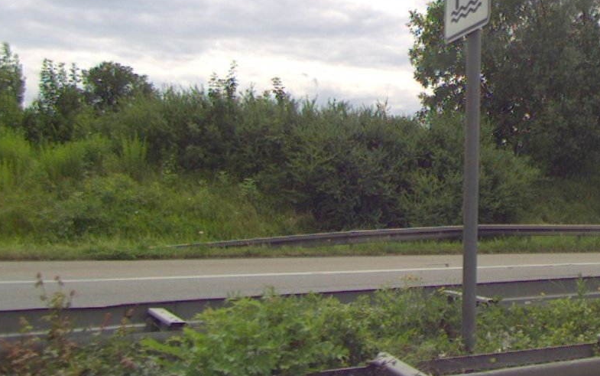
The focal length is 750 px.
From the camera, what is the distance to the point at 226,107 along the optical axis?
25.4 meters

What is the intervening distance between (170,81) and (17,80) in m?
4.90

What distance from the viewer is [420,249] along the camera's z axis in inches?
744

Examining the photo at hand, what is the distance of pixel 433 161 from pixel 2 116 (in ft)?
44.1

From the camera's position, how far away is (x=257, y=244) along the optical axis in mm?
17528

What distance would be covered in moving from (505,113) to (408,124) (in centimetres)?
858

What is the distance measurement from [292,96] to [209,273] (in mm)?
13819

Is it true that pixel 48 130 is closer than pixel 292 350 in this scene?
No

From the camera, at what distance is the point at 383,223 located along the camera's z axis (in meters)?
23.4

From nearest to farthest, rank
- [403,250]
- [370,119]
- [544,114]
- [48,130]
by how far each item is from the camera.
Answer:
[403,250] → [48,130] → [370,119] → [544,114]

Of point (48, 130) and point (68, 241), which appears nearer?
point (68, 241)

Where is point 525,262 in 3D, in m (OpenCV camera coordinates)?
(4.73, 1.49, 15.35)

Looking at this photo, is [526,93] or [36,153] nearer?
[36,153]

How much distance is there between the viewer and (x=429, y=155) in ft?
85.2

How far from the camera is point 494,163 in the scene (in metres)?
28.9

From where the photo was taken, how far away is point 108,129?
24.6m

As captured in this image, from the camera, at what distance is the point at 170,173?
23.0 meters

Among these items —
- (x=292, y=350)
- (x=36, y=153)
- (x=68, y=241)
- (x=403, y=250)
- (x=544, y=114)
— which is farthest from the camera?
(x=544, y=114)

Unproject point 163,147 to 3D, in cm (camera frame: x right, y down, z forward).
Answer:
(-414, -119, 2387)

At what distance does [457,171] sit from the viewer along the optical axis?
2481 cm

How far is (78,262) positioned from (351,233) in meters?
7.24

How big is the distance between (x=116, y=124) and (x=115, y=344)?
2106cm

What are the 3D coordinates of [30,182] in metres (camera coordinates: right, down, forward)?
(-6.99, -0.12, 20.70)
